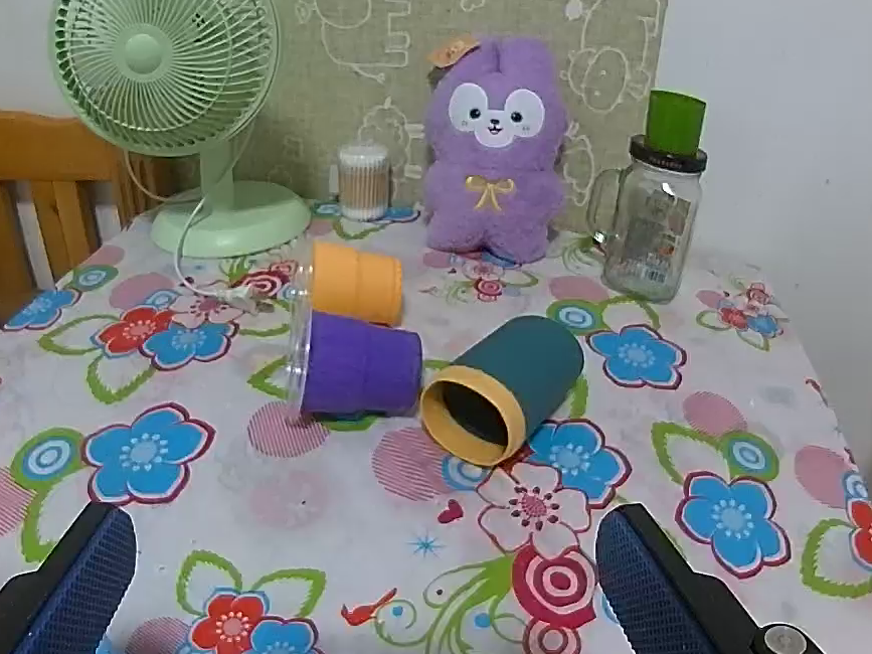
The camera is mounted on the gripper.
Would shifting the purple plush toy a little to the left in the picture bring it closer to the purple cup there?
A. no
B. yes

B

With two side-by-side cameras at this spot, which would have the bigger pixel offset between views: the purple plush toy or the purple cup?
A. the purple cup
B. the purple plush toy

A

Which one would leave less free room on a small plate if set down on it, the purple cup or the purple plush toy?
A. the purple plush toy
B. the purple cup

A

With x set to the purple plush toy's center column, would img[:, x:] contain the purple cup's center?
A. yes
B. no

B

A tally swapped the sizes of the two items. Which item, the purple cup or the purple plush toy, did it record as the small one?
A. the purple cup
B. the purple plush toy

B

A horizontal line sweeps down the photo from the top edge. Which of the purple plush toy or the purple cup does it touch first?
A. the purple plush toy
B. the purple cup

A

